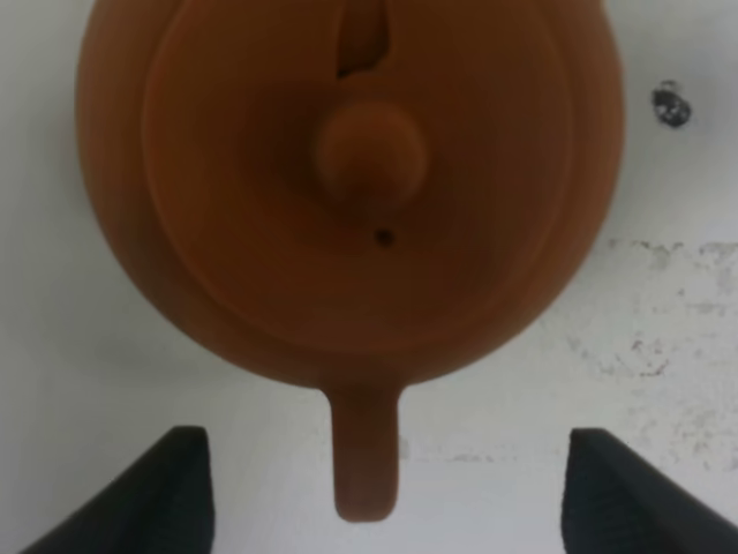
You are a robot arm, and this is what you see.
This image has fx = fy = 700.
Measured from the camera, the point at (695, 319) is 17 centimeters away.
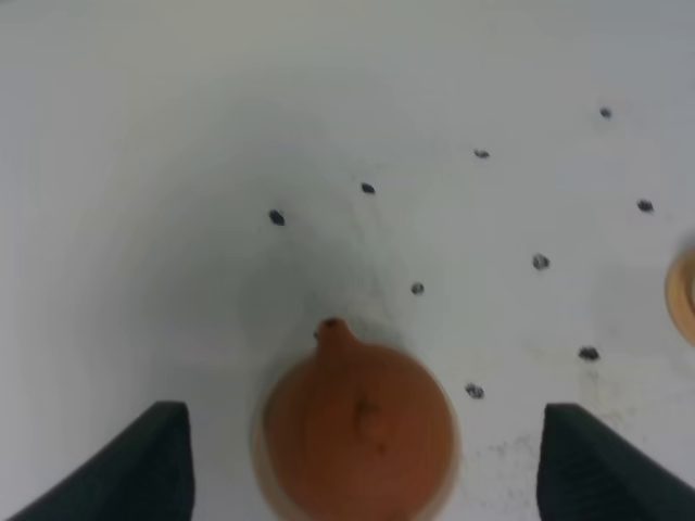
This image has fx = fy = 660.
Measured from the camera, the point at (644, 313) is 38 centimeters away.
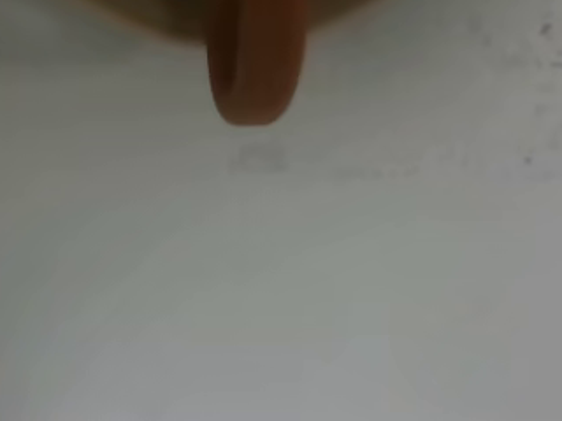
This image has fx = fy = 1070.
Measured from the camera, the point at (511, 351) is 24 centimeters away.
